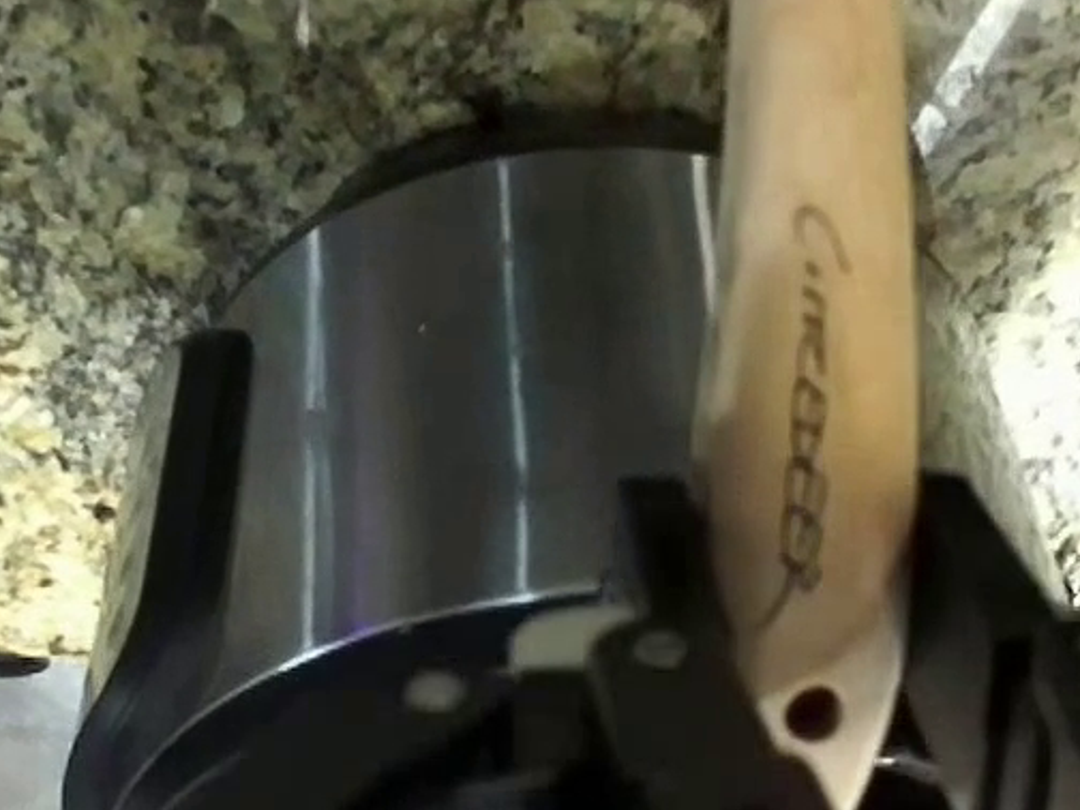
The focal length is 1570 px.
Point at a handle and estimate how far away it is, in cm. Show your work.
Pixel: (815, 397)
Edge pixels: (718, 240), (913, 240)
Size in the image = 913 - 718 = 195 px
Actual size ~ 2.0 cm
Distance from the camera = focal length * actual size / size in the image = 1570 * 2.0 / 195 = 16.1 cm
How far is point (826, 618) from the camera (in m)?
0.159
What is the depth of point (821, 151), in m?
0.162
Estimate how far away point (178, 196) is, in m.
0.442
